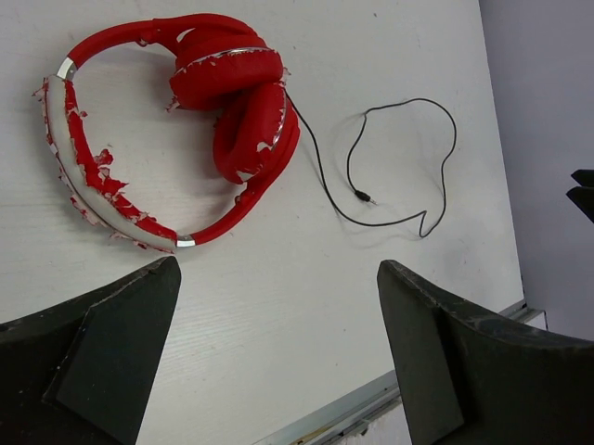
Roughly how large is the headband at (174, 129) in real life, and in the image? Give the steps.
Physical span ≈ 16.8 cm
Endpoints: (59, 167), (286, 94)
Span in the image = √((286 - 59)² + (167 - 94)²) = 238 px
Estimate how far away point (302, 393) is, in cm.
36.4
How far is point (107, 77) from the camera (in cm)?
27.7
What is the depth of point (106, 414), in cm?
9.5
